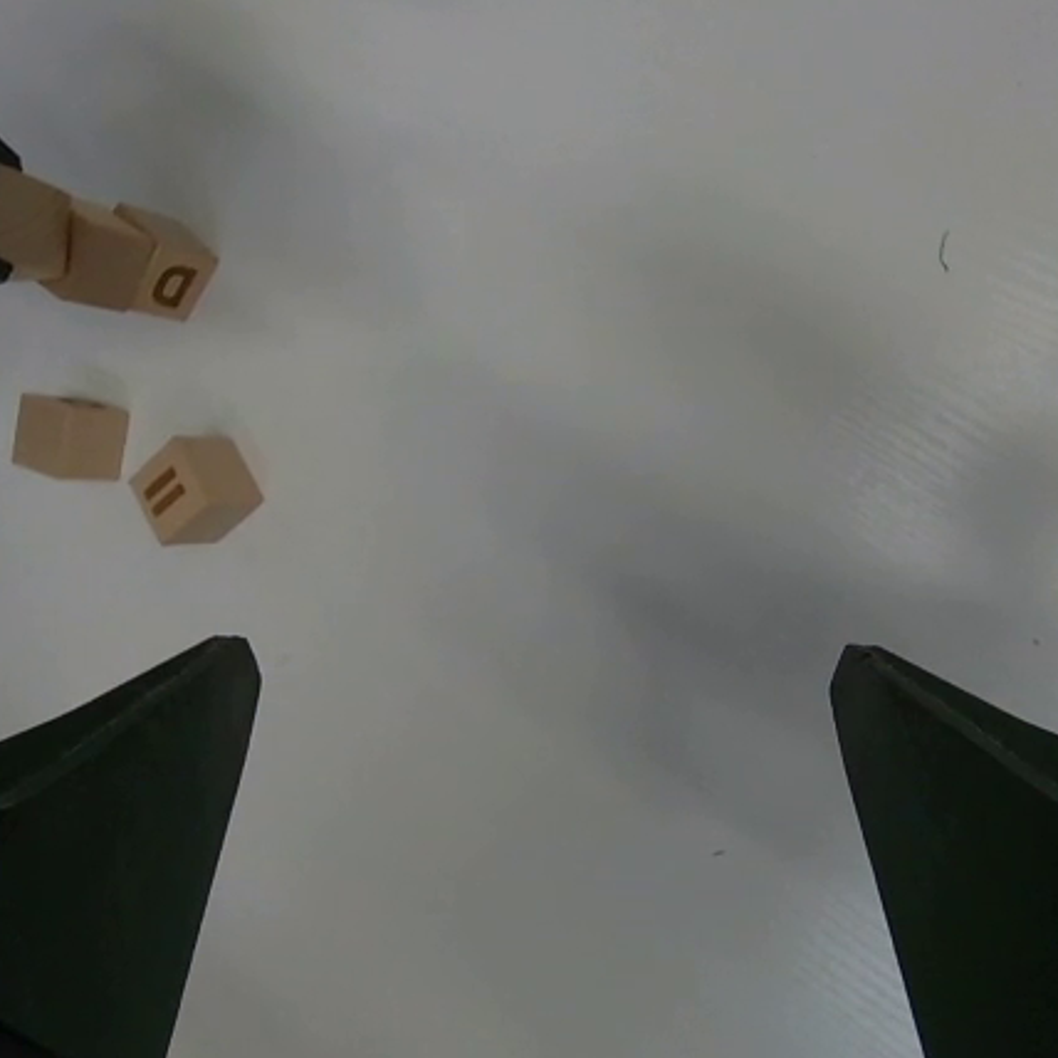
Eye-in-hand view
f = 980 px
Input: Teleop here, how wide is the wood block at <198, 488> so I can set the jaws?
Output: Approximately 3.9 centimetres.
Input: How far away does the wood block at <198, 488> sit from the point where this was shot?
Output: About 35.1 centimetres.
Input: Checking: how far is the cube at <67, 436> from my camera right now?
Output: It's roughly 38.1 centimetres from the lens.
